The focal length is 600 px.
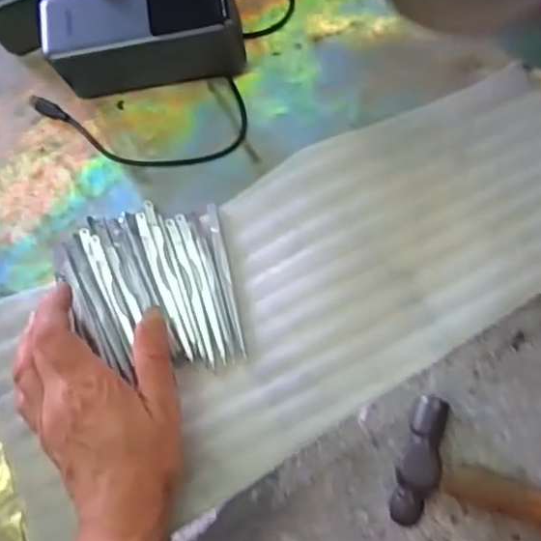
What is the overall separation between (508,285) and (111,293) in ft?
0.878

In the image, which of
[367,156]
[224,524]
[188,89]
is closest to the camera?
[224,524]

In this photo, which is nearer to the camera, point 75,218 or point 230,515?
point 230,515

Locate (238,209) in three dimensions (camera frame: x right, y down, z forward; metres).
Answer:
(-0.019, -0.043, 0.423)

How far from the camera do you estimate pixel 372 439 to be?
32.7 centimetres

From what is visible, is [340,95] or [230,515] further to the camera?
[340,95]

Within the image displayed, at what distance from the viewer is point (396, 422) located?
327 millimetres

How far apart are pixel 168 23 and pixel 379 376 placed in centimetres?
27.9

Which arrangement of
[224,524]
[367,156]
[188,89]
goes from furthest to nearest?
[188,89] > [367,156] > [224,524]

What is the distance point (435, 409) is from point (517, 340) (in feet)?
0.221

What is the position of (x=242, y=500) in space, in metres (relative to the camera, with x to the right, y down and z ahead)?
(-0.012, 0.123, 0.330)

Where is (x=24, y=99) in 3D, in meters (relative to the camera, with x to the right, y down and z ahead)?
(-0.178, -0.127, 0.474)

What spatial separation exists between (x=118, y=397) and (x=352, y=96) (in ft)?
0.869

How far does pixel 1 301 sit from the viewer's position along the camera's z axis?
0.434 m

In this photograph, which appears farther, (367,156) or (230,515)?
(367,156)

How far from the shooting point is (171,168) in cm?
44.6

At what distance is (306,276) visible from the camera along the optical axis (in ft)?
1.321

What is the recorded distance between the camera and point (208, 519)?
332 mm

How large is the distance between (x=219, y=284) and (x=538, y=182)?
23.5 cm

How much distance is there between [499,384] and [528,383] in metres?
0.016

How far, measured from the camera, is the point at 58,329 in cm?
36.8

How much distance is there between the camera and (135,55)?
1.447ft

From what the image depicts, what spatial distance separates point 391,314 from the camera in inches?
15.65
